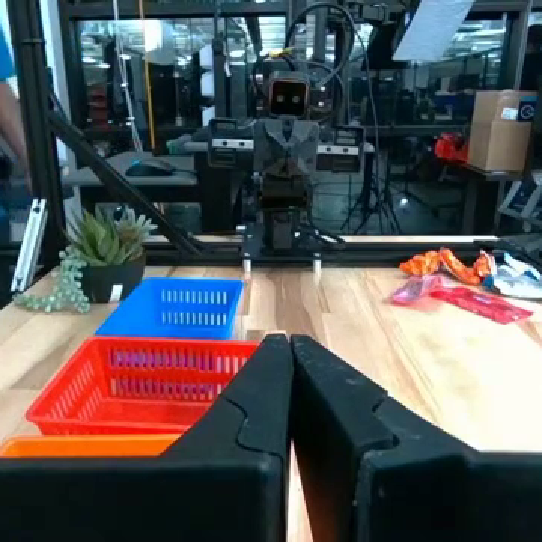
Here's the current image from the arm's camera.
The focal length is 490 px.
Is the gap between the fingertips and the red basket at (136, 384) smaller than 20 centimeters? No.
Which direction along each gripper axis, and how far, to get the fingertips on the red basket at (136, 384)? 10.7 centimeters to the left, then 18.2 centimeters down, then 26.4 centimeters forward.
